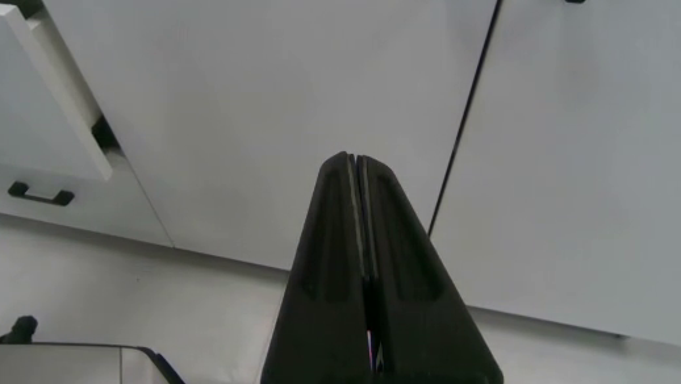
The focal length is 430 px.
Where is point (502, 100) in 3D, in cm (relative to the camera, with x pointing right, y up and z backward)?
(14.3, 8.1, -38.6)

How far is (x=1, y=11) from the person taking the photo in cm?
37.9

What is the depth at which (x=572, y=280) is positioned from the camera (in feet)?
1.919

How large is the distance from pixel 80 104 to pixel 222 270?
1.316 ft

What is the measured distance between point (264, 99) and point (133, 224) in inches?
15.93

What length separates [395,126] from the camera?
0.432 m

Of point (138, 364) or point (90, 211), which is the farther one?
point (90, 211)

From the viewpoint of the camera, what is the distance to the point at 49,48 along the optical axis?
16.84 inches

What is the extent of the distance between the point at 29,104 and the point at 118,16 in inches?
6.95

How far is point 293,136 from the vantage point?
0.466 m

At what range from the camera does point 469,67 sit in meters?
0.365

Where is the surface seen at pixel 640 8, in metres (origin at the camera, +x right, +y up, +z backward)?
(0.206, 0.126, -0.300)

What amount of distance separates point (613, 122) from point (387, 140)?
7.84 inches

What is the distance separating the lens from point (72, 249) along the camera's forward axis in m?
0.808

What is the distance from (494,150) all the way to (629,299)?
323mm

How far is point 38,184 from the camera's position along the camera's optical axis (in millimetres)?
657

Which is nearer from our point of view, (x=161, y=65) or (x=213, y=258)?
(x=161, y=65)

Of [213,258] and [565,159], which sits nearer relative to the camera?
[565,159]

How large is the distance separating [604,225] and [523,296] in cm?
19.9

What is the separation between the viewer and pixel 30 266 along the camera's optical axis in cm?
77.8

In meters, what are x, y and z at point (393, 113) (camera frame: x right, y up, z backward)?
(0.051, 0.076, -0.418)
